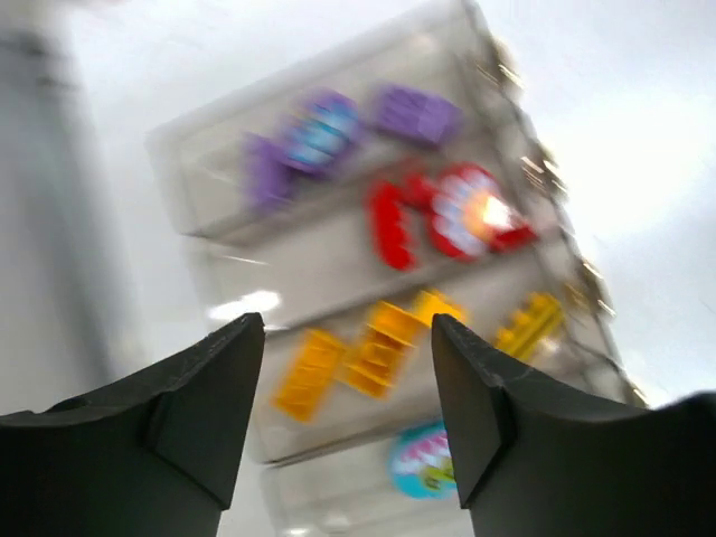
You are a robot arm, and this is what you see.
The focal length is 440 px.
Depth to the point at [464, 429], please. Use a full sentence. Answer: The point at [464, 429] is at a depth of 105 mm.
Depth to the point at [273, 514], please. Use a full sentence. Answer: The point at [273, 514] is at a depth of 343 mm.
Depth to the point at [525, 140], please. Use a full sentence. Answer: The point at [525, 140] is at a depth of 326 mm.
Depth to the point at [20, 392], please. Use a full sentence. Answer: The point at [20, 392] is at a depth of 343 mm.
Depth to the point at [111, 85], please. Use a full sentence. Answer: The point at [111, 85] is at a depth of 394 mm.
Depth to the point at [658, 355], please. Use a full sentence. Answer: The point at [658, 355] is at a depth of 302 mm.
